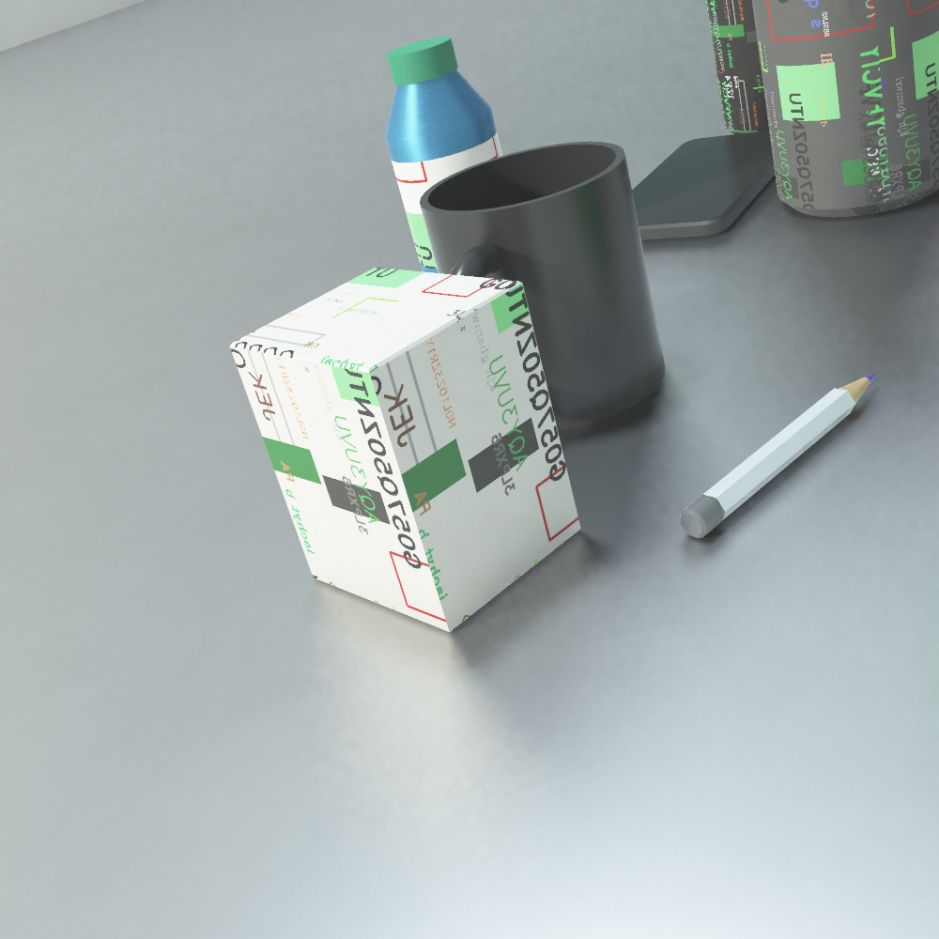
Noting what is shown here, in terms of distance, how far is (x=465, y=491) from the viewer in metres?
0.333

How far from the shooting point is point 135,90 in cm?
162.4

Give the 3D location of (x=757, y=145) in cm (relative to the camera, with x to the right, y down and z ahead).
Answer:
(15.3, -17.3, 65.5)

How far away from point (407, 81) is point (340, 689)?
12.54 inches

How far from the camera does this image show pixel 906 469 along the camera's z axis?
1.166 ft

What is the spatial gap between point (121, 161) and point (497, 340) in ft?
3.035

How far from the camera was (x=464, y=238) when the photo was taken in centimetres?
40.8

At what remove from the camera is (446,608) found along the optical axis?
336mm

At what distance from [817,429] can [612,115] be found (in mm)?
509

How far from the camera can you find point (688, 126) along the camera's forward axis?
758 millimetres

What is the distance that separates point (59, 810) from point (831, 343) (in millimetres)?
297

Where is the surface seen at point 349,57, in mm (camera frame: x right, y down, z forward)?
(-136, -468, 1398)

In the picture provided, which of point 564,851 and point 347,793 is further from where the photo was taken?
point 347,793

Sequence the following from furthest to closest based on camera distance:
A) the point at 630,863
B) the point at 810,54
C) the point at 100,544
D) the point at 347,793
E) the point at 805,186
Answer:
1. the point at 805,186
2. the point at 810,54
3. the point at 100,544
4. the point at 347,793
5. the point at 630,863

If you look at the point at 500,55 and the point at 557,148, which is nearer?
the point at 557,148

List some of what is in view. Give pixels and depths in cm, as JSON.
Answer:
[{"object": "mug", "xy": [561, 267], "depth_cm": 40.5}, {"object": "phone", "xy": [703, 186], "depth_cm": 61.4}]

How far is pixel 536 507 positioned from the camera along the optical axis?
354 mm

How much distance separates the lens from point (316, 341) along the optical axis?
0.330 m
